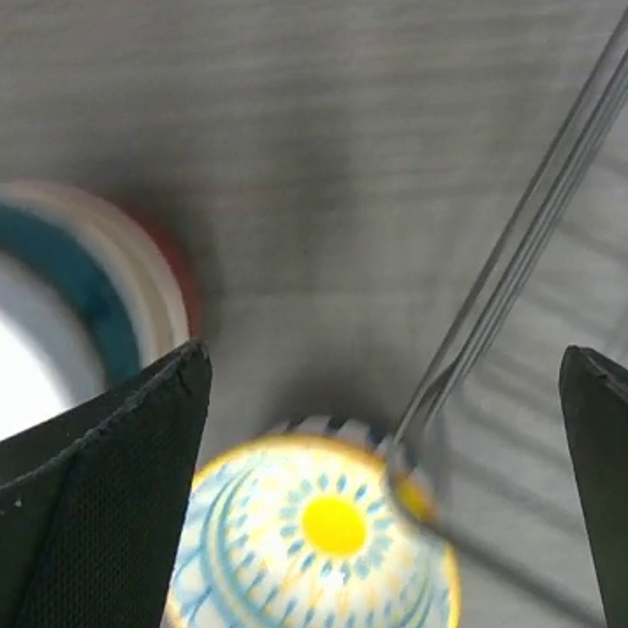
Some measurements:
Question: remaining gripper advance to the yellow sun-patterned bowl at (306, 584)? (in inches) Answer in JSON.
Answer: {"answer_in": 0.4}

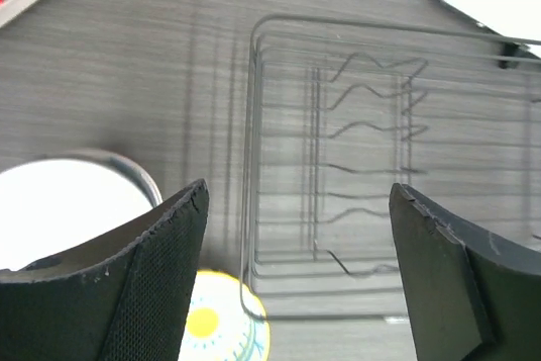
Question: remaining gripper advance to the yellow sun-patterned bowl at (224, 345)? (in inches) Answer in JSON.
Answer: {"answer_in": 0.5}

